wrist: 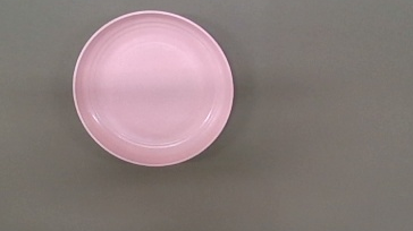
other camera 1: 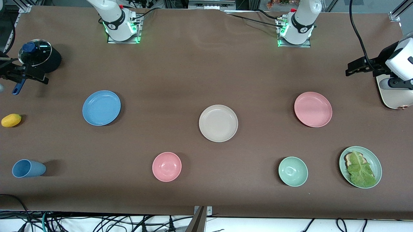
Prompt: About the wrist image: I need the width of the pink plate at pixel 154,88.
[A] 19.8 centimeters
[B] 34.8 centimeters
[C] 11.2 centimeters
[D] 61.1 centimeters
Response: A

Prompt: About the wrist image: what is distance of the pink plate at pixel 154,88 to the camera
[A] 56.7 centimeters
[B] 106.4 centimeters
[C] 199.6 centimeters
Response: A

